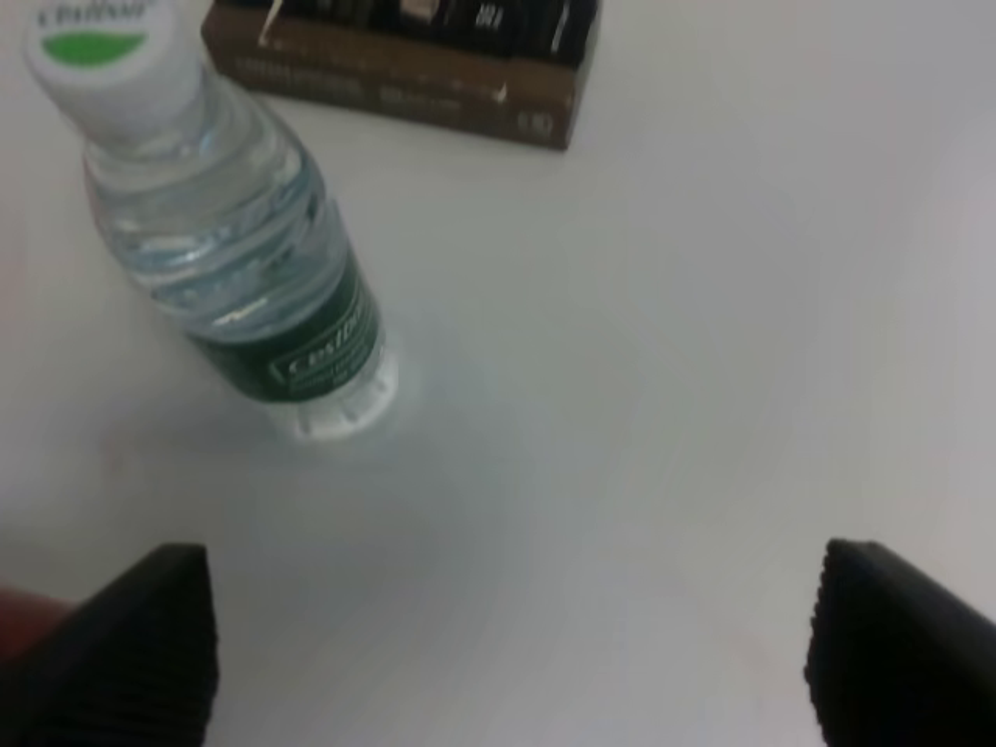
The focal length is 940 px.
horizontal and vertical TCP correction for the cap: Left by 8.0 centimetres; up by 6.0 centimetres.
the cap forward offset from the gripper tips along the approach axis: 10.2 centimetres.
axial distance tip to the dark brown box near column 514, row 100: 27.3 centimetres.
